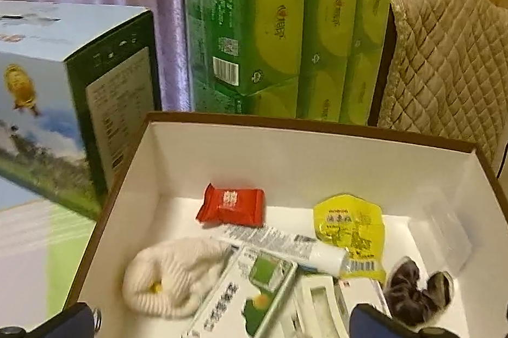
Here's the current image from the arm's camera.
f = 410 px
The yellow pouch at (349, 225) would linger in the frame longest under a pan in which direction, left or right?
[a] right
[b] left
a
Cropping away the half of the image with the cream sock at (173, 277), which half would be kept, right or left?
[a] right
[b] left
a
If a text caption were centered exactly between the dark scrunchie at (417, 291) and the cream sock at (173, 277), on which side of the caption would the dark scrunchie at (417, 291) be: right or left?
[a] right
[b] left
a
